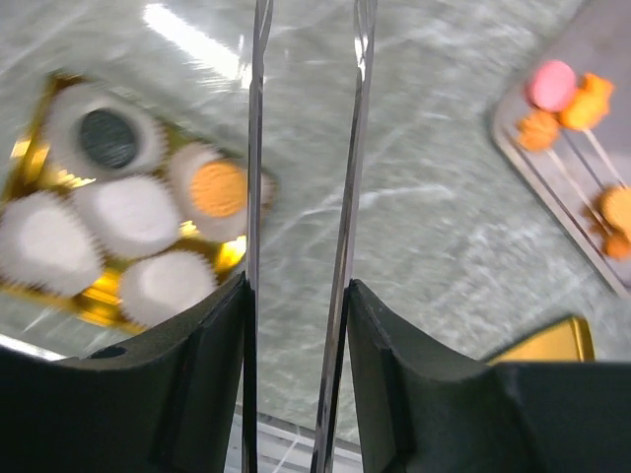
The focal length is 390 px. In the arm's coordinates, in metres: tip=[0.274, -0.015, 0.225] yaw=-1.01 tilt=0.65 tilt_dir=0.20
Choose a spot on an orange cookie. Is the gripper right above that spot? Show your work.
Orange cookie: at (218, 189)
Spot straight below the gripper: (250, 198)
Gap right in the picture ~ -0.027 m
Gap up in the picture ~ 0.008 m
Picture right, in the arm's axes = (cos(yaw), sin(yaw)) = (cos(-1.01), sin(-1.01)) = (0.532, -0.847)
Picture up, in the arm's axes = (-sin(yaw), cos(yaw)) = (0.847, 0.532)
Move = gap right * picture right + gap up * picture up = -0.027 * (0.532, -0.847) + 0.008 * (0.847, 0.532) = (-0.008, 0.027) m
Target = tip + move = (0.274, -0.015) + (-0.008, 0.027) = (0.266, 0.012) m
Distance to move = sqrt((-0.008)**2 + 0.027**2) = 0.028 m
Lined up (within 0.02 m)? 0.028 >= 0.02, so no
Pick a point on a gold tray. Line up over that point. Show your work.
Gold tray: at (95, 305)
Spot straight below the gripper: (250, 198)
Gap right in the picture ~ -0.134 m
Gap up in the picture ~ -0.085 m
Picture right, in the arm's axes = (cos(yaw), sin(yaw)) = (cos(-1.01), sin(-1.01)) = (0.532, -0.847)
Picture up, in the arm's axes = (-sin(yaw), cos(yaw)) = (0.847, 0.532)
Move = gap right * picture right + gap up * picture up = -0.134 * (0.532, -0.847) + (-0.085) * (0.847, 0.532) = (-0.143, 0.068) m
Target = tip + move = (0.274, -0.015) + (-0.143, 0.068) = (0.131, 0.053) m
Distance to move = sqrt((-0.143)**2 + 0.068**2) = 0.158 m
Lined up before moving (within 0.02 m)? 0.158 >= 0.02, so no
